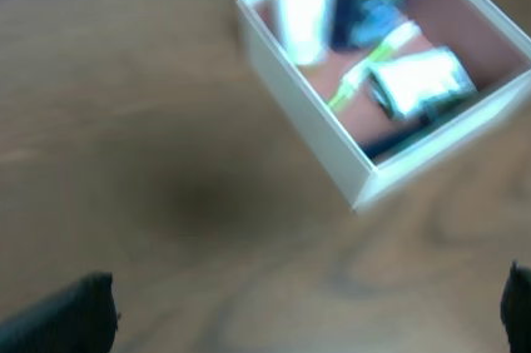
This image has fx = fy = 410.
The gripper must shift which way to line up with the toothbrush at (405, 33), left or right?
right
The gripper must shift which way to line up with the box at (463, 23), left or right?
right
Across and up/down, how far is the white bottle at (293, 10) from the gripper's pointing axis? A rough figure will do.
1 centimeter to the left / 3 centimeters up
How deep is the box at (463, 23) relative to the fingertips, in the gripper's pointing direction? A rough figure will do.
34 centimeters
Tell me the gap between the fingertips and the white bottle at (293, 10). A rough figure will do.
27 centimeters
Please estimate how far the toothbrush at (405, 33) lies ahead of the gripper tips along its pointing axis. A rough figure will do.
39 centimeters
